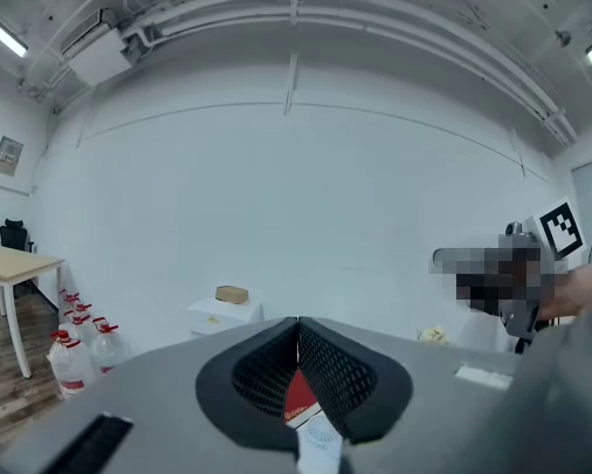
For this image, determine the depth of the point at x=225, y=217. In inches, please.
41.1 in.
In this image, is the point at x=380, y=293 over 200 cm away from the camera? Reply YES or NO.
NO.
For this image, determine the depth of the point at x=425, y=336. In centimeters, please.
Roughly 56.0 cm.
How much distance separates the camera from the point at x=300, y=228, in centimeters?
The camera is 102.4 cm from the point at x=300, y=228.
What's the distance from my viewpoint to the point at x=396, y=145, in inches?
41.1 in.
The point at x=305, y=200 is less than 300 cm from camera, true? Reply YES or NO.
YES.
